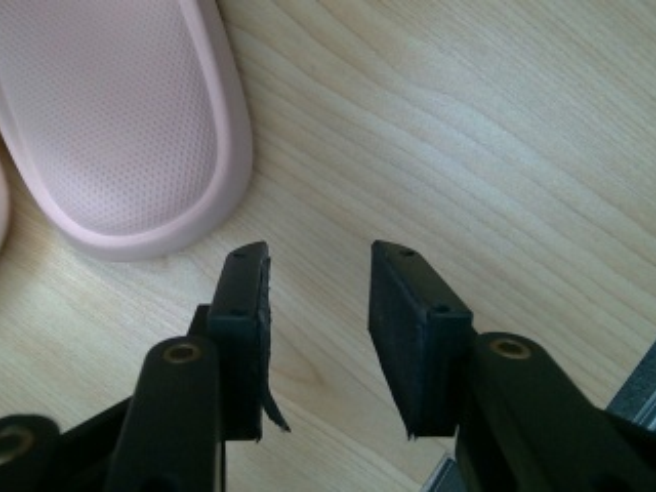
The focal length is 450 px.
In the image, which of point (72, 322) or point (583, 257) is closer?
point (72, 322)

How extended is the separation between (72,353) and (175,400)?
144 millimetres

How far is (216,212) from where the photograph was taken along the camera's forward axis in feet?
0.519

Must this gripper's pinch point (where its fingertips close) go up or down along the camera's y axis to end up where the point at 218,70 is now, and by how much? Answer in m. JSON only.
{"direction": "up", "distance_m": 0.069}

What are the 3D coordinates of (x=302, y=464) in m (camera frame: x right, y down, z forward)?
(-0.011, 0.090, 0.183)

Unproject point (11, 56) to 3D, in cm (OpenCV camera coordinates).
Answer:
(-11.0, -6.6, 14.4)

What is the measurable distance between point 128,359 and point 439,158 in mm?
153

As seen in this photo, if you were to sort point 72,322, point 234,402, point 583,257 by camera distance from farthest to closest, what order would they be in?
point 583,257 → point 72,322 → point 234,402

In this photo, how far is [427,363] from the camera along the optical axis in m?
0.078

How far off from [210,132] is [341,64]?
67mm

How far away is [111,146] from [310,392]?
121 millimetres

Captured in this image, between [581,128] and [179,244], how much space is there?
0.170 meters

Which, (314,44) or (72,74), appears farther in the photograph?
(314,44)

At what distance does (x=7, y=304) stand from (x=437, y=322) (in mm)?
179

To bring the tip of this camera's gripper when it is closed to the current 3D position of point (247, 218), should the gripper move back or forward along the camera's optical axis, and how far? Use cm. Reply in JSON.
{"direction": "forward", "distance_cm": 6.9}

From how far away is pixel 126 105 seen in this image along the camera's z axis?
145 millimetres

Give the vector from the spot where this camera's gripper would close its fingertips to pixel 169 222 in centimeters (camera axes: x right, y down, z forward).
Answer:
(-5.3, -1.5, 3.9)

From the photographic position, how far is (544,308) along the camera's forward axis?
193mm

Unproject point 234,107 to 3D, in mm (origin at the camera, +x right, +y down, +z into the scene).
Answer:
(-35, -51, 162)

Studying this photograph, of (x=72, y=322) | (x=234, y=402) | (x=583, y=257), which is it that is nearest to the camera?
(x=234, y=402)

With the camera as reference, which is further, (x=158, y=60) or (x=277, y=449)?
(x=277, y=449)

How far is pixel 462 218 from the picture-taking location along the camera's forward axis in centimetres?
19.0

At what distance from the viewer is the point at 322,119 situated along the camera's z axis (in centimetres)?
18.5

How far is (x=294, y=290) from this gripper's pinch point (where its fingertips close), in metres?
0.072

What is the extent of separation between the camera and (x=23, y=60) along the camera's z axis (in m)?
0.144

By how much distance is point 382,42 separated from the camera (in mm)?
187

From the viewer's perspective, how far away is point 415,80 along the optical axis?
0.618ft
